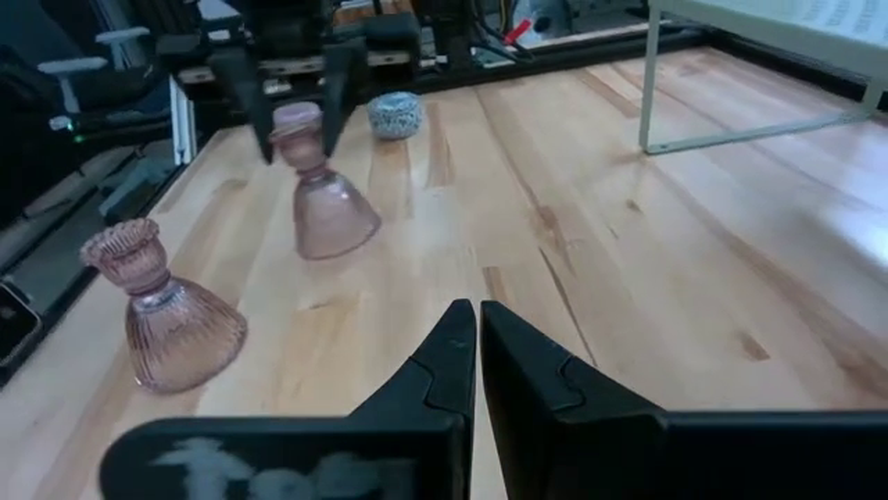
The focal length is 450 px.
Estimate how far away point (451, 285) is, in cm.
30.8
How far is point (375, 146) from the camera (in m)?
0.519
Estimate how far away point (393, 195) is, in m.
0.419
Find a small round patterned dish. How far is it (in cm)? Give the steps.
Pixel: (396, 109)
Opposite edges: (369, 120), (421, 111)
Apparent size = √((421 - 369)² + (120 - 111)²) = 53 px
Actual size ≈ 6.0 cm
Distance from the camera = focal length · actual size / apparent size = 450 · 6.0 / 53 = 50.9 cm
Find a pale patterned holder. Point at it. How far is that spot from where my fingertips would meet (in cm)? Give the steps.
Where the fingertips would meet: at (485, 324), depth ≈ 10.9 cm
Pale patterned holder: at (186, 328), depth ≈ 26.4 cm
Ahead = object depth - fingertip depth = 26.4 - 10.9 = 15.5 cm
Right of the fingertips ≈ -16.1 cm
Down from the fingertips ≈ 2.9 cm
Total distance = √(ahead² + right² + down²) = √(15.5² + (-16.1)² + 2.9²) = 22.5 cm
